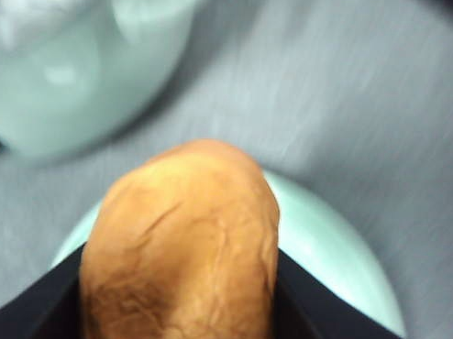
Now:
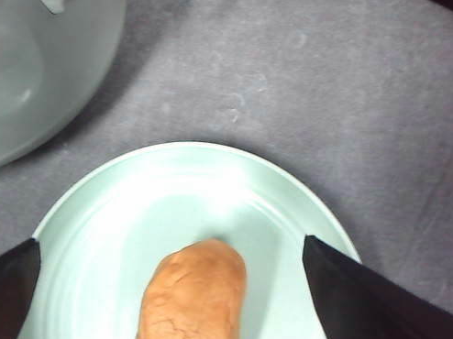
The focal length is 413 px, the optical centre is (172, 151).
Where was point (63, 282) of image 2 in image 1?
hidden
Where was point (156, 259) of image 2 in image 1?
hidden
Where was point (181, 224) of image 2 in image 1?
hidden
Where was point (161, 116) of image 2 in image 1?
[208, 137]
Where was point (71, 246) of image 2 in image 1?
hidden
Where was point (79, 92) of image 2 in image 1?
[134, 105]
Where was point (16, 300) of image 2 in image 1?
on the gripper
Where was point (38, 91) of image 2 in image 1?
[98, 103]
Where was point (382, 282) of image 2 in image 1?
on the gripper
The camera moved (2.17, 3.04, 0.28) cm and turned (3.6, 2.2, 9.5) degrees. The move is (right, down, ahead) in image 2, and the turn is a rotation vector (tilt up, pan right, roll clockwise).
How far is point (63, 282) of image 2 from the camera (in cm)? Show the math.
In image 1: hidden, so can't triangulate
Estimated depth ≈ 25.9 cm
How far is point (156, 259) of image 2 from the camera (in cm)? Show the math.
In image 1: hidden, so can't triangulate
Estimated depth ≈ 25.9 cm
